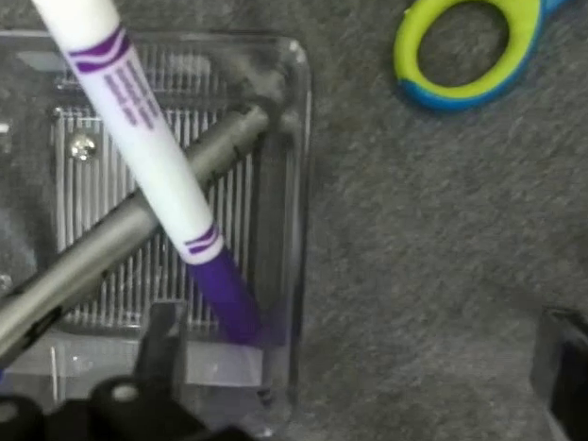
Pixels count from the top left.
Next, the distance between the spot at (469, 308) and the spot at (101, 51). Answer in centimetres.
16.4
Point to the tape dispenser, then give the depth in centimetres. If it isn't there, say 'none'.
none
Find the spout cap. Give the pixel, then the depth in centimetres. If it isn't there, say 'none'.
none
